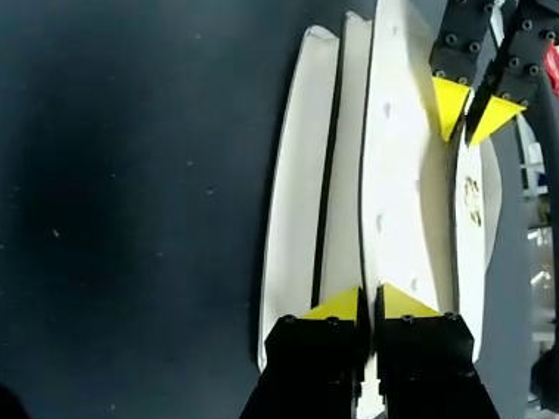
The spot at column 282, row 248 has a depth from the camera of 5.7 inches.
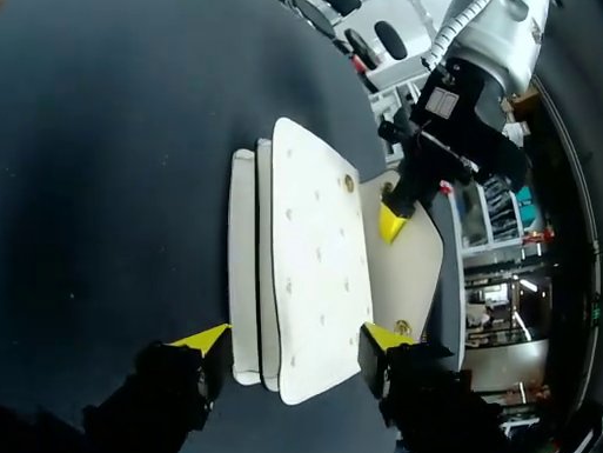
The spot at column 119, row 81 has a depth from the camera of 5.1 inches.
